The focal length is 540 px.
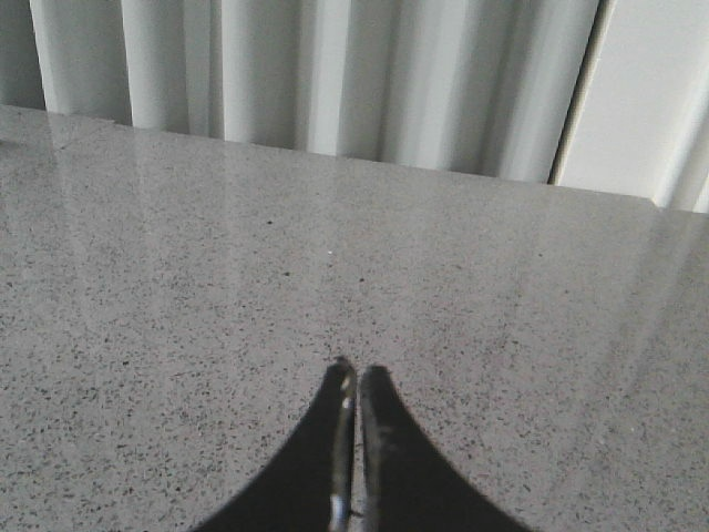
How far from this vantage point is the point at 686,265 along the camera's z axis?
0.512m

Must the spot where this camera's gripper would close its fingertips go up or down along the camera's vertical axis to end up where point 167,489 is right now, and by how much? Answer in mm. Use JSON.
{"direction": "down", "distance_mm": 77}

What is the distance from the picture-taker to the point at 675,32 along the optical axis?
56.5 centimetres

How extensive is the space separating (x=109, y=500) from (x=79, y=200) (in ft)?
1.078

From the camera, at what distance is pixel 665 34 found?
567mm

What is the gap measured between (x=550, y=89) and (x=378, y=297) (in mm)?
362

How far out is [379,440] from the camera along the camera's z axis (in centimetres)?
8.2

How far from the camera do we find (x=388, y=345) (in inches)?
14.19

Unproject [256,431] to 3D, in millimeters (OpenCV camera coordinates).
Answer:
(-54, 93, 286)

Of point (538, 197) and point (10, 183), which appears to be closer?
point (10, 183)

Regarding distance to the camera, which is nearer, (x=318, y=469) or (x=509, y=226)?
(x=318, y=469)

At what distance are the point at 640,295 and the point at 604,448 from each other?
0.194m

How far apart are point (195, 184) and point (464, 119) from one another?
0.324 m

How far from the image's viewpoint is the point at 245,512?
6.7cm

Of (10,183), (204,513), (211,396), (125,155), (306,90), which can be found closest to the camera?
(204,513)

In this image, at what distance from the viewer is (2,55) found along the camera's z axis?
683mm

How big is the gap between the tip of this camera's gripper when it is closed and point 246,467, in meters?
0.175

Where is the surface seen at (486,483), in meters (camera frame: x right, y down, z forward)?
(0.064, 0.115, 0.273)

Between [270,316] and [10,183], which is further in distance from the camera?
[10,183]

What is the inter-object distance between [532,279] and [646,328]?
0.297 ft

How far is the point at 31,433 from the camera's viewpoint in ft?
0.888

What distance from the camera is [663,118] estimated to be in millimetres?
605

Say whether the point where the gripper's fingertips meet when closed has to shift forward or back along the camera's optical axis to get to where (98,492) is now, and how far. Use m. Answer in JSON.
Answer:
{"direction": "forward", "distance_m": 0.130}

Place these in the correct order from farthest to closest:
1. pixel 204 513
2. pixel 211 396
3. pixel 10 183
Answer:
1. pixel 10 183
2. pixel 211 396
3. pixel 204 513

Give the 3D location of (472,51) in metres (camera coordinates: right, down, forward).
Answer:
(0.127, -0.225, 0.608)

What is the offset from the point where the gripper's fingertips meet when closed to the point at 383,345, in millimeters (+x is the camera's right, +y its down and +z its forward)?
(16, 29, 243)

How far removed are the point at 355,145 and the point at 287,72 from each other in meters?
0.118
